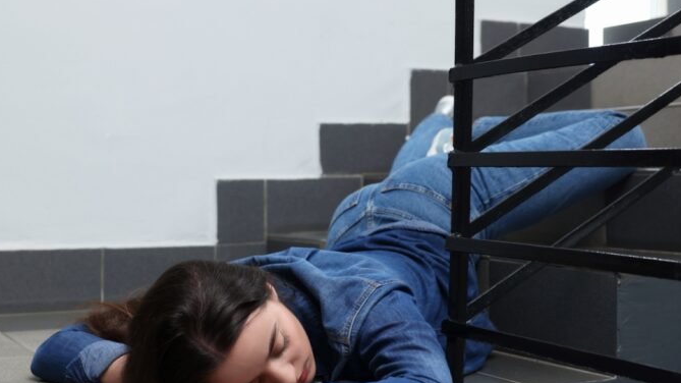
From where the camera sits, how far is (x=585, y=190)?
2.11 metres

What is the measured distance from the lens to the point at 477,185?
6.72 ft

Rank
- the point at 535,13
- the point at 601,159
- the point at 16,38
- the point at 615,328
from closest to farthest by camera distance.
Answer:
1. the point at 601,159
2. the point at 615,328
3. the point at 16,38
4. the point at 535,13

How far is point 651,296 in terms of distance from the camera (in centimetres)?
184

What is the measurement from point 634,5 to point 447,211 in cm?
433

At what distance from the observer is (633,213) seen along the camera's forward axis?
218 centimetres

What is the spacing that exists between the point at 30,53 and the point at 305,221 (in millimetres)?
1006

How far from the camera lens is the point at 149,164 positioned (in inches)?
111

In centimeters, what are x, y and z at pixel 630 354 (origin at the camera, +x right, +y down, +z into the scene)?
(55, 31, 183)

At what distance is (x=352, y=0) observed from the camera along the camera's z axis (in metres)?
3.19

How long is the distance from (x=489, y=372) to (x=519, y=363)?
0.12 meters

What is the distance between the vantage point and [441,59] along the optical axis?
339 cm

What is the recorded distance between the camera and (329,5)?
314cm

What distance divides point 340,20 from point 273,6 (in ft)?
0.85

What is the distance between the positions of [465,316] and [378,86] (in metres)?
1.67

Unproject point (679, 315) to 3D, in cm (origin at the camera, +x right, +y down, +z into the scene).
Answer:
(65, 24, 187)

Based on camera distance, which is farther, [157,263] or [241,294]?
[157,263]

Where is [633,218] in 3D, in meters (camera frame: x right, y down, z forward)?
(0.66, 0.06, 2.18)

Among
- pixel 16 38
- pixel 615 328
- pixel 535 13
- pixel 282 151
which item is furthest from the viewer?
pixel 535 13

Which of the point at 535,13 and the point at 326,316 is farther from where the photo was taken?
the point at 535,13

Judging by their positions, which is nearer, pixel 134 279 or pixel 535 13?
pixel 134 279

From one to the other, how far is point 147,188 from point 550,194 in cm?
126

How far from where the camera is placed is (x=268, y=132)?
3.01 meters
